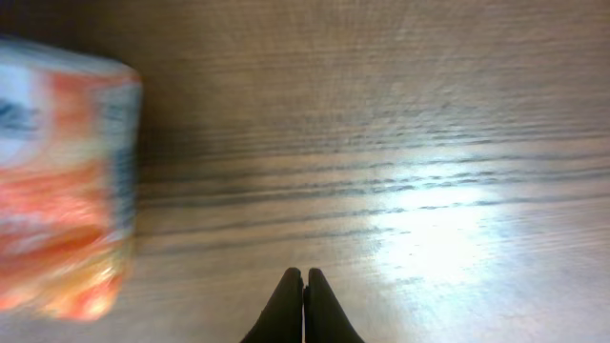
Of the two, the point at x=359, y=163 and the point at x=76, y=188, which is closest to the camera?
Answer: The point at x=76, y=188.
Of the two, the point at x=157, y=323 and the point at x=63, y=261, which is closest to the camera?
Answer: The point at x=63, y=261.
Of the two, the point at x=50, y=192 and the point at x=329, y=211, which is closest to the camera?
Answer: The point at x=50, y=192.
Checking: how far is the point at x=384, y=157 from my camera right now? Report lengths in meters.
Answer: Roughly 0.117 m from the viewpoint.
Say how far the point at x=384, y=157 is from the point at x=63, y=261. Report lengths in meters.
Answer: Roughly 0.113 m.
